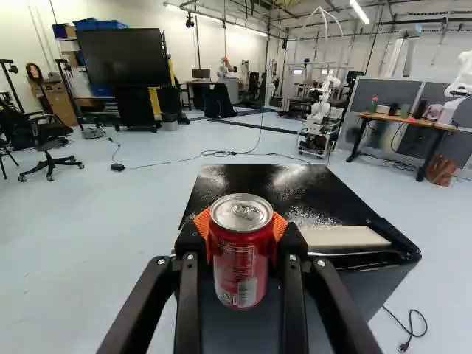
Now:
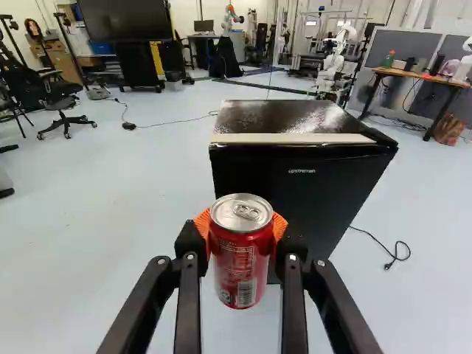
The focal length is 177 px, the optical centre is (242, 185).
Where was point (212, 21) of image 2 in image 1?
[208, 70]
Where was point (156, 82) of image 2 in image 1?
[152, 123]
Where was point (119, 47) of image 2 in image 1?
[118, 91]
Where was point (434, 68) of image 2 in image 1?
[418, 112]
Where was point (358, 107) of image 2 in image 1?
[347, 147]
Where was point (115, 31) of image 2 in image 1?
[115, 76]
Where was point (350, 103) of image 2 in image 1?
[339, 143]
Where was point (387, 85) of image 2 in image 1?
[373, 128]
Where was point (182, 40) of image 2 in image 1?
[181, 85]
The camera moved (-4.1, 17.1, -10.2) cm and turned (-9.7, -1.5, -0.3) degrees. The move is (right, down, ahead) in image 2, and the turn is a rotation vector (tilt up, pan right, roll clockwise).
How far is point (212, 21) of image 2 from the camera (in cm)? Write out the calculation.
In image 1: (208, 70)
Lens distortion: small
Without the rotation = (208, 70) rotated by (9.7, 1.5, 0.3) degrees = (209, 22)
Parallax in x = 209 - 212 = -3 px, too small to triangulate
Depth: about 533.2 cm
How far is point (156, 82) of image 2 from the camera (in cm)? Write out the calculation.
In image 1: (152, 123)
Lens distortion: small
Without the rotation = (152, 123) rotated by (9.7, 1.5, 0.3) degrees = (151, 87)
Parallax in x = 151 - 156 = -5 px, too small to triangulate
Depth: about 384.7 cm
